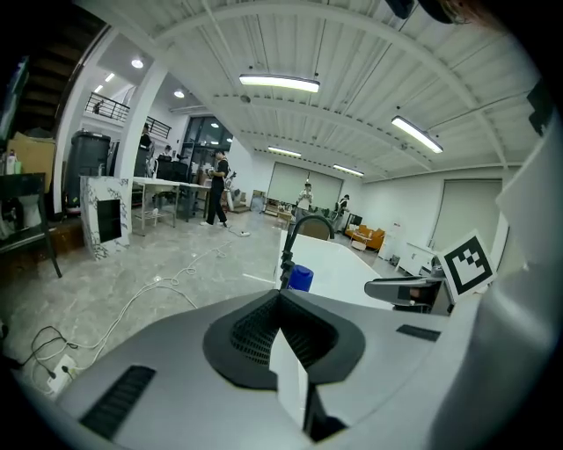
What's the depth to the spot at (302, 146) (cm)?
About 416 cm.
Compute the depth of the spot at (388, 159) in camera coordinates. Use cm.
About 305 cm.
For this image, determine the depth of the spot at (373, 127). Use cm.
About 206 cm.
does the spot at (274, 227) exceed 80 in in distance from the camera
Yes.
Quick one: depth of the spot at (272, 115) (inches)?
About 109 in.
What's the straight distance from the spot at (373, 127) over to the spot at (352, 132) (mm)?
About 574 mm.
